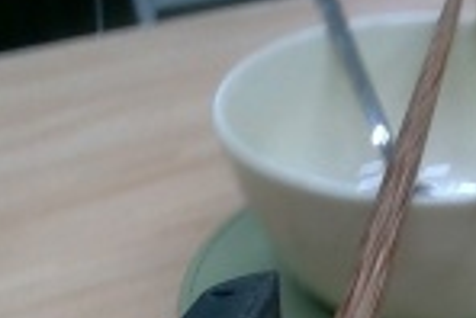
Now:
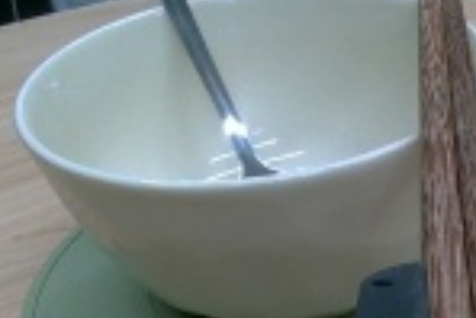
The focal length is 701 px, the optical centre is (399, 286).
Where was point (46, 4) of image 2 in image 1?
[129, 5]
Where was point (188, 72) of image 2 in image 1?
[341, 88]
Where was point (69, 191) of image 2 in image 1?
[268, 193]
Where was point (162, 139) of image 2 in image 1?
[314, 149]
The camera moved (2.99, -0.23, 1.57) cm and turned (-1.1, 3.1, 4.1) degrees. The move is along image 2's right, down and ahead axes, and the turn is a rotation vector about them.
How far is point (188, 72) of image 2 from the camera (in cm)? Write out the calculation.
In image 1: (341, 88)
Lens distortion: small
Without the rotation = (341, 88) rotated by (1.1, -3.1, -4.1) degrees = (287, 78)
Shift in x = 287 - 188 = 99 px
Pixels from centre = 287 - 399 = -112 px
Depth = (focal length * move right - pixels from centre * move ahead) / shift = (701 * 2.99 - (-112) * 1.57) / 99 = (2095.99 - (-175.84)) / 99 = 2271.83 / 99 = 22.9 cm
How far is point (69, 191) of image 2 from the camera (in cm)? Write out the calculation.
In image 1: (268, 193)
Lens distortion: small
Without the rotation = (268, 193) rotated by (1.1, -3.1, -4.1) degrees = (221, 189)
Shift in x = 221 - 69 = 152 px
Pixels from centre = 221 - 399 = -178 px
Depth = (focal length * move right - pixels from centre * move ahead) / shift = (701 * 2.99 - (-178) * 1.57) / 152 = (2095.99 - (-279.46)) / 152 = 2375.45 / 152 = 15.6 cm
